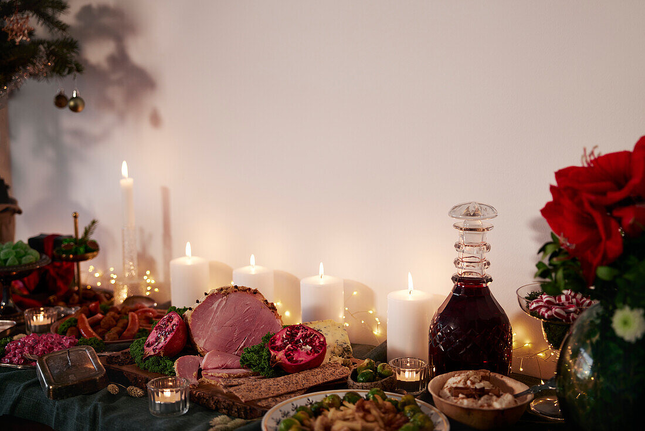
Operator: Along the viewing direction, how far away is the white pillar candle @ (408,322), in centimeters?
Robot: 138.4 centimeters.
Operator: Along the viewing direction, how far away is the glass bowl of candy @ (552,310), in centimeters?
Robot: 119.9 centimeters.
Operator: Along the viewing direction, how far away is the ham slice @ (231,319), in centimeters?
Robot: 139.8 centimeters.
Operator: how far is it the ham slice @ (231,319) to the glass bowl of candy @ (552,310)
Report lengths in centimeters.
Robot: 50.4 centimeters.
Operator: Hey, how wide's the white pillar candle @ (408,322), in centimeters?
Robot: 6.7 centimeters.
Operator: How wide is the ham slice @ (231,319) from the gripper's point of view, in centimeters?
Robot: 14.3 centimeters.
